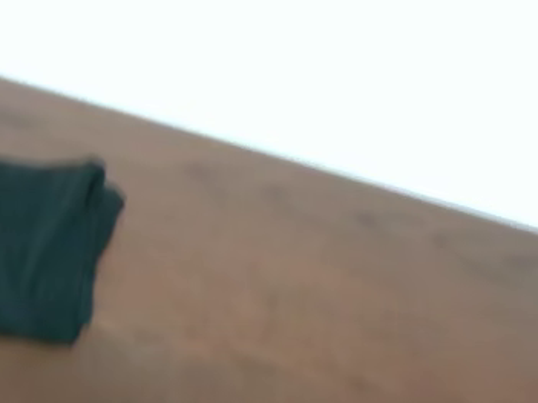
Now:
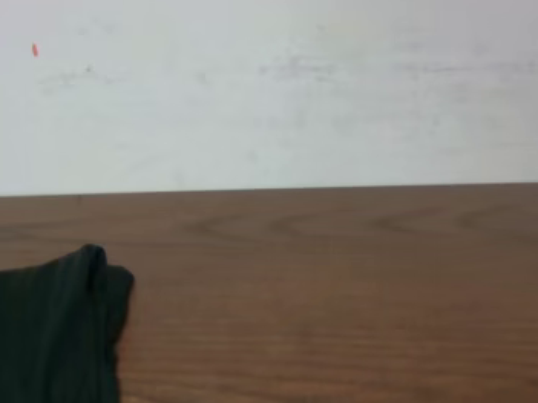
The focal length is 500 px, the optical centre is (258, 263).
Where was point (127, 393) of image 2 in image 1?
[100, 309]
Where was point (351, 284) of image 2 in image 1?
[322, 267]
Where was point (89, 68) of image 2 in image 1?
out of view
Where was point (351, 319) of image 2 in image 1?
[314, 300]
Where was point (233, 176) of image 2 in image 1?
[240, 128]
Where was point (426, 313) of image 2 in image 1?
[380, 313]
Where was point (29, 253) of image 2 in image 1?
[26, 145]
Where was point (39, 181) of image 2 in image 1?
[48, 71]
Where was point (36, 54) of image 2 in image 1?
out of view
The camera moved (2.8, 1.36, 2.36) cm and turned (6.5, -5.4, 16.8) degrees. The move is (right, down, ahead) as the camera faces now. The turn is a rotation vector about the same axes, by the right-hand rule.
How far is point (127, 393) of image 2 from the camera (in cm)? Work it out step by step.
Match in image 1: (100, 309)
Lens distortion: small
With the camera's turn undone = (100, 309) rotated by (-6.5, 5.4, -16.8) degrees = (175, 402)
Parallax in x = 175 - 127 = 48 px
Pixels from centre = 175 - 258 = -83 px
Depth = (focal length * move right - pixels from centre * move ahead) / parallax = (500 * 2.8 - (-83) * 2.36) / 48 = (1400 - (-195.88)) / 48 = 1595.88 / 48 = 33.2 cm
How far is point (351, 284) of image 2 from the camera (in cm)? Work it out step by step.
Match in image 1: (322, 267)
Lens distortion: small
With the camera's turn undone = (322, 267) rotated by (-6.5, 5.4, -16.8) degrees = (377, 298)
Parallax in x = 377 - 351 = 26 px
Pixels from centre = 377 - 258 = 119 px
Depth = (focal length * move right - pixels from centre * move ahead) / parallax = (500 * 2.8 - 119 * 2.36) / 26 = (1400 - 280.84) / 26 = 1119.16 / 26 = 43.0 cm
